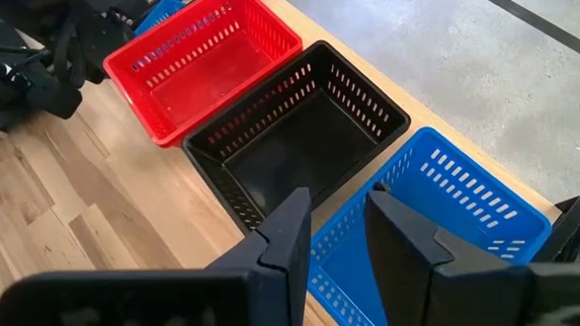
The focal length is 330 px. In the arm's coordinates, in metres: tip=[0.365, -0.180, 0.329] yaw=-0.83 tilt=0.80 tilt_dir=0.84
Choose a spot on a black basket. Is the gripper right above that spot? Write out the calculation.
Black basket: at (302, 134)
Spot straight below the gripper: (339, 259)
Offset right in the image ≈ -0.032 m
Offset up in the image ≈ 0.116 m
Image right, in the arm's axes = (cos(yaw), sin(yaw)) = (cos(-0.83), sin(-0.83)) = (0.675, -0.738)
Image up, in the arm's axes = (-sin(yaw), cos(yaw)) = (0.738, 0.675)
Move = offset right × image right + offset up × image up = -0.032 × (0.675, -0.738) + 0.116 × (0.738, 0.675) = (0.064, 0.102) m
New position = tip + move = (0.365, -0.180) + (0.064, 0.102) = (0.429, -0.078) m
Distance to move = √(0.064² + 0.102²) = 0.120 m
Lined up (within 0.02 m)? 0.120 ≥ 0.02, so no
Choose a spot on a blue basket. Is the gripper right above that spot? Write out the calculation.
Blue basket: at (453, 216)
Spot straight below the gripper: (339, 259)
Offset right in the image ≈ 0.102 m
Offset up in the image ≈ 0.036 m
Image right, in the arm's axes = (cos(yaw), sin(yaw)) = (cos(-0.83), sin(-0.83)) = (0.675, -0.738)
Image up, in the arm's axes = (-sin(yaw), cos(yaw)) = (0.738, 0.675)
Move = offset right × image right + offset up × image up = 0.102 × (0.675, -0.738) + 0.036 × (0.738, 0.675) = (0.095, -0.051) m
New position = tip + move = (0.365, -0.180) + (0.095, -0.051) = (0.460, -0.231) m
Distance to move = √(0.095² + (-0.051)²) = 0.108 m
Lined up (within 0.02 m)? 0.108 ≥ 0.02, so no
